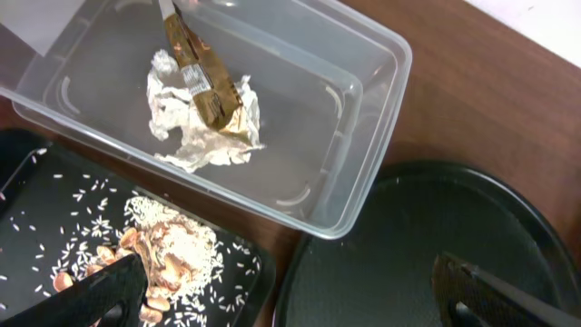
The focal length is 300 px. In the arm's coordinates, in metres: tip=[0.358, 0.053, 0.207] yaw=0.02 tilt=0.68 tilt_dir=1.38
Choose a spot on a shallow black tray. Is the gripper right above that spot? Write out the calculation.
Shallow black tray: pixel (440, 208)
Spot straight below the gripper: (254, 239)
Error right in the image ~ 0.217 m
Error up in the image ~ 0.037 m
Image right, in the arm's axes = (cos(yaw), sin(yaw)) = (cos(0.02), sin(0.02)) = (1.000, 0.020)
Image up, in the arm's axes = (-sin(yaw), cos(yaw)) = (-0.020, 1.000)
Move = error right * image right + error up * image up = 0.217 * (1.000, 0.020) + 0.037 * (-0.020, 1.000) = (0.216, 0.041) m
New position = tip + move = (0.358, 0.053) + (0.216, 0.041) = (0.574, 0.094) m
Length of the move = sqrt(0.216**2 + 0.041**2) = 0.220 m
Lined up (within 0.02 m)? 0.220 >= 0.02, so no
